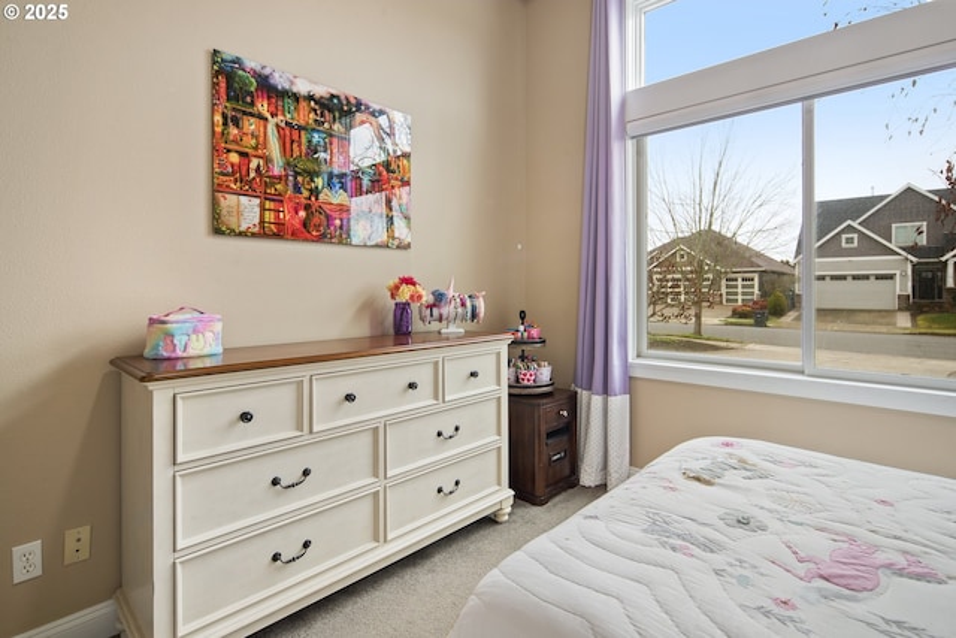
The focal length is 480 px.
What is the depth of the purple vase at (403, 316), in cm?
247.7
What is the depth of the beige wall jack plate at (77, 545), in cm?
163.4
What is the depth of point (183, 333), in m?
1.608
